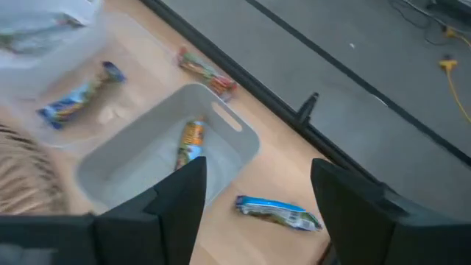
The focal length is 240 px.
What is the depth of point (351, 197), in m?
0.074
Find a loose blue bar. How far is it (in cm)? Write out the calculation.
Location: (278, 210)
Edges: (276, 222), (282, 201)
Size in the image = √((282 − 276)² + (222 − 201)²) = 22 px
True size ≈ 3.2 cm
Distance = focal length × true size / size in the image = 240 × 3.2 / 22 = 34.9 cm
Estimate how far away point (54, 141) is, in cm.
34.0
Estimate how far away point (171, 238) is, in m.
0.068
